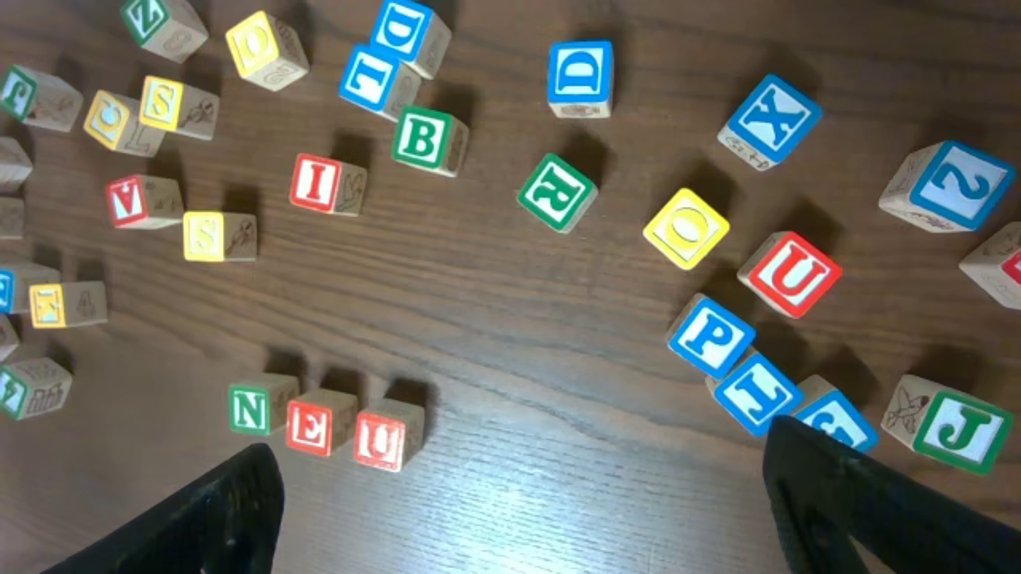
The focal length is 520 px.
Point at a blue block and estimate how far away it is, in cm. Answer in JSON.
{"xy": [756, 393], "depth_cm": 24.3}
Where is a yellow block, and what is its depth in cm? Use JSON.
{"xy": [686, 230], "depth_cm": 24.7}
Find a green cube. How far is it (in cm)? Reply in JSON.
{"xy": [559, 193], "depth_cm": 26.1}
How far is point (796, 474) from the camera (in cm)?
8.6
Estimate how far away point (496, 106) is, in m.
0.297
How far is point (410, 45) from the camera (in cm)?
27.6
